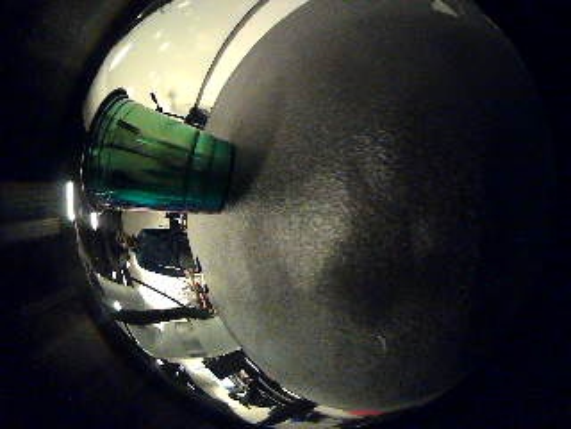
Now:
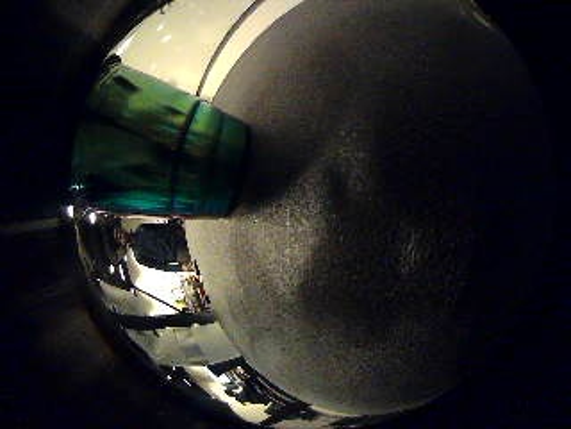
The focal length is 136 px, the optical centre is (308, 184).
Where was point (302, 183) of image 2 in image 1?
[257, 186]
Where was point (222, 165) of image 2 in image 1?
[215, 175]
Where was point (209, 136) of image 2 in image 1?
[207, 156]
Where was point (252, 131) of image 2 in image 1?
[237, 149]
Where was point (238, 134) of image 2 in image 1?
[226, 153]
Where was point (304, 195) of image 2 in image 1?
[257, 193]
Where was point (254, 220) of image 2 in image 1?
[235, 211]
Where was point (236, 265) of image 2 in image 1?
[225, 245]
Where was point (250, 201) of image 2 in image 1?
[234, 198]
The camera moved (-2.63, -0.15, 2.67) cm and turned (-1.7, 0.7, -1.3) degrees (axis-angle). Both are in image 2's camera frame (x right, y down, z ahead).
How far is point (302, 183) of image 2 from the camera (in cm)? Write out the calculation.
Match in image 1: (257, 186)
Lens distortion: small
Corrected for the turn = (257, 186) rotated by (1.7, -0.7, 1.3) degrees = (255, 181)
Parallax in x = 255 - 302 = -47 px
Pixels from centre = 255 - 308 = -53 px
Depth = (focal length * move right - pixels from centre * move ahead) / parallax = (136 * (-2.63) - (-53) * 2.67) / (-47) = (-357.68 - (-141.51)) / (-47) = -216.17 / (-47) = 4.6 cm
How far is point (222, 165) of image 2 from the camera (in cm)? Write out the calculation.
Match in image 1: (215, 175)
Lens distortion: too large to triangulate
Depth: about 5.5 cm
